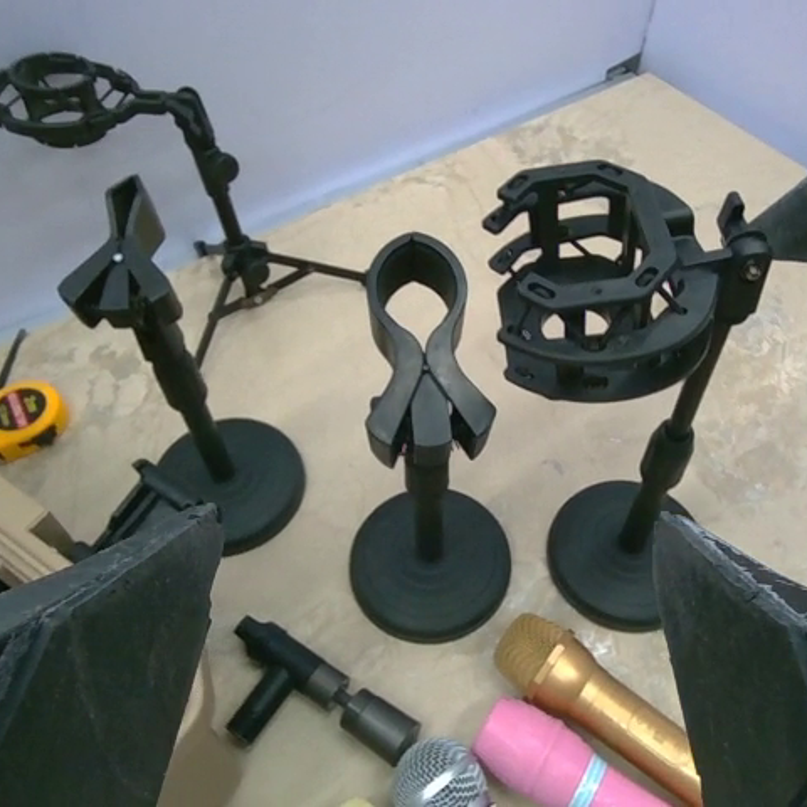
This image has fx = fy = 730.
Moving forward 0.023m along where it's aimed, does the hand stay short of the pink microphone at <527, 747>? True or false?
true
is it lined up with the spider mount at <641, 290> within 0.05m or not
True or false?
false
How far left or right should I steer the arm to line up with the pink microphone at <527, 747>? Round it.
right 0.04m
How far apart are the jaw tips and the gold metal microphone at <547, 663>? Round it.
approx. 0.29m
